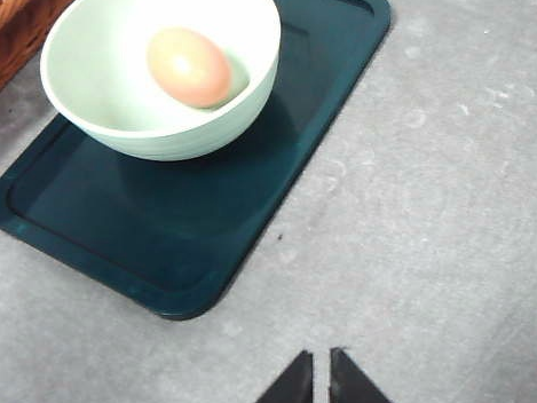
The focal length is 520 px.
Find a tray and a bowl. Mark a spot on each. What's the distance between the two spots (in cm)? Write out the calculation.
Tray: pixel (164, 231), depth ≈ 30.1 cm
Bowl: pixel (97, 80), depth ≈ 31.3 cm
Offset in the image plane ≈ 10.1 cm
Depth offset = 31.3 − 30.1 = 1.2 cm
Total distance = √(offset in the image plane² + depth offset²) = √(10.1² + 1.2²) = 10.2 cm
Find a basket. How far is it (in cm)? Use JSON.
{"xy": [4, 12], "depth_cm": 30.6}
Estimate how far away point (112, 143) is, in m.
0.276
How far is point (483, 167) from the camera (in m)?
0.313
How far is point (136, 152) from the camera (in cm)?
28.5
